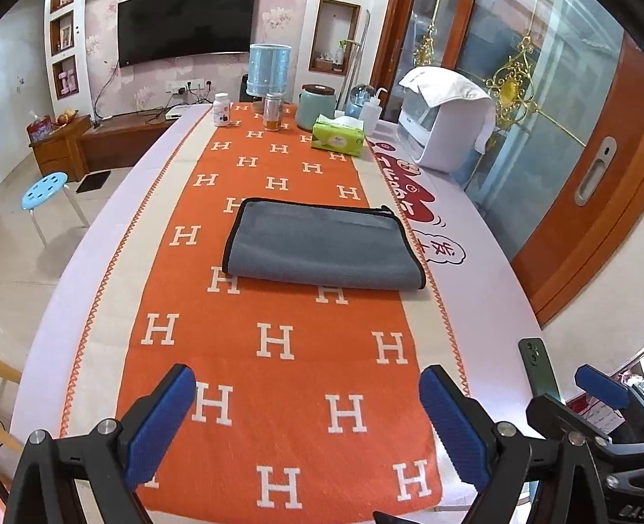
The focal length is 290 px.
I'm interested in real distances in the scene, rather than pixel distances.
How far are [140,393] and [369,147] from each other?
813mm

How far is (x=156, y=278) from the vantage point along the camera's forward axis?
361 mm

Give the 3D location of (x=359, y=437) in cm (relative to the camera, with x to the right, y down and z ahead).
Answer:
(4.5, 19.1, 26.9)

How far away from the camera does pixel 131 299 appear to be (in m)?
0.33

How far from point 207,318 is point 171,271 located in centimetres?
10.2

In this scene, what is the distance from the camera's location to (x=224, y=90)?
6.245 ft

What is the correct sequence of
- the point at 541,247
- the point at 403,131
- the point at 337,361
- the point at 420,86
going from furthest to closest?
1. the point at 403,131
2. the point at 420,86
3. the point at 541,247
4. the point at 337,361

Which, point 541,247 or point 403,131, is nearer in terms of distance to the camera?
point 541,247

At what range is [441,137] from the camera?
0.68 meters

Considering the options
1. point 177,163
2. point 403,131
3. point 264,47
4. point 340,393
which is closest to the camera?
point 340,393

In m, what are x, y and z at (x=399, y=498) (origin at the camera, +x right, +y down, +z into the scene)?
(0.090, 0.251, 0.221)

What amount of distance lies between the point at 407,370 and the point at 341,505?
187mm

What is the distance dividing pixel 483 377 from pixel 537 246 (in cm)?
35.0

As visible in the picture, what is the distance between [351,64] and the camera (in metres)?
1.74

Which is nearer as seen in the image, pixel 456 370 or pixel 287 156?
pixel 456 370

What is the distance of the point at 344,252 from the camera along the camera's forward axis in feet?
1.45

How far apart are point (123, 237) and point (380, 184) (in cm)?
55.0

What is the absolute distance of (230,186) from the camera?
1.772ft

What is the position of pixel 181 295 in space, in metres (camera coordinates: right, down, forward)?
(-0.190, 0.043, 0.352)

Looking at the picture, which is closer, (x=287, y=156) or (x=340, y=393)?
(x=340, y=393)

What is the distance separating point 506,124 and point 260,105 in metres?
0.79

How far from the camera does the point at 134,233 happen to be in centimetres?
41.4

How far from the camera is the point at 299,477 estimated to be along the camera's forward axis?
228mm
